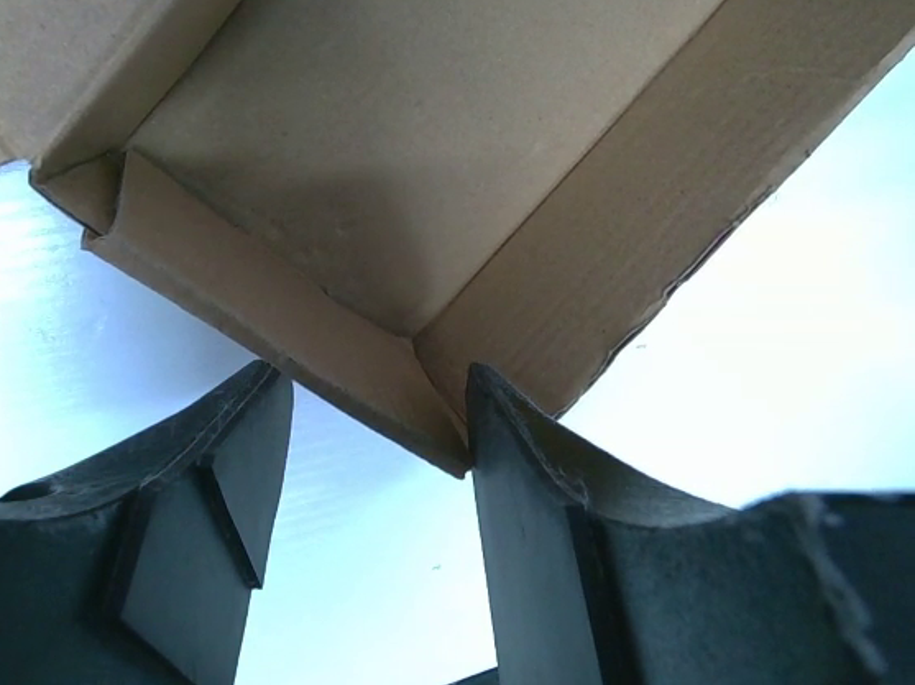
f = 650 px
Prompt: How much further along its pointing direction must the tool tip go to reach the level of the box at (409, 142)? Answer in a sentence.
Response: Along the gripper's pointing direction, the box at (409, 142) lies ahead of the fingertips by 4.9 cm.

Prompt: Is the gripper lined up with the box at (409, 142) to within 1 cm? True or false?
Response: false

